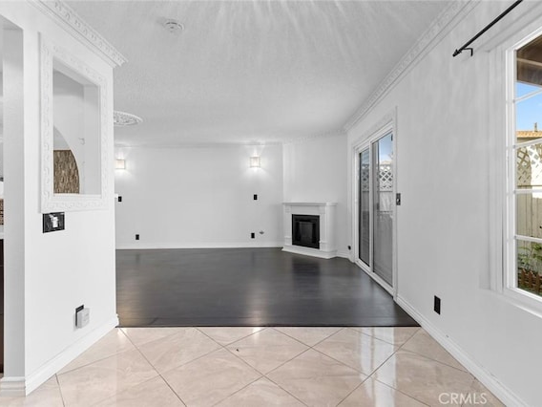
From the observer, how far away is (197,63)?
274 cm

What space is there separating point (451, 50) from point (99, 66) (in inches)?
109

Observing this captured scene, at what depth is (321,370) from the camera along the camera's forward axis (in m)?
1.86

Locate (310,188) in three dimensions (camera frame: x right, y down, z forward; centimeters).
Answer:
(86, -32, 614)

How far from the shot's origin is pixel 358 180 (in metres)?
4.91

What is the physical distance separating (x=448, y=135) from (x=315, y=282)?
245 cm

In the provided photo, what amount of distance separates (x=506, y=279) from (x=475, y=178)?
63cm

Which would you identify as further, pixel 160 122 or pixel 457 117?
pixel 160 122

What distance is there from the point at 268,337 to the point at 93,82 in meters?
2.50

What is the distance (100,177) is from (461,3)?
2937 millimetres

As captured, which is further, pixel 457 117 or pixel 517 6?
pixel 457 117

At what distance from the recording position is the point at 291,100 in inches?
149

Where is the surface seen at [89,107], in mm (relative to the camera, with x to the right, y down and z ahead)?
(-1521, -804, 2412)

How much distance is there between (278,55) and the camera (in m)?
2.57

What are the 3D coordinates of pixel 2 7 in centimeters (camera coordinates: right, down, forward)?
(-146, -106, 157)

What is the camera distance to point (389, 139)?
353cm

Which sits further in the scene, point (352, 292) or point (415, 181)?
point (352, 292)

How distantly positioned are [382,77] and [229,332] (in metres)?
2.97

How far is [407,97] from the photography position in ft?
8.99

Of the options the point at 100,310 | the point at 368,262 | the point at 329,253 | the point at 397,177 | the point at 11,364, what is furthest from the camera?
the point at 329,253

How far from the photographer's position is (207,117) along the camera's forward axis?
15.1 ft

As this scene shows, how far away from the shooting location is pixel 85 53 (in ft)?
7.33

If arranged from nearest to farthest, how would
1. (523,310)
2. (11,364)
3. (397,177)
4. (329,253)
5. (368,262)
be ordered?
(523,310), (11,364), (397,177), (368,262), (329,253)
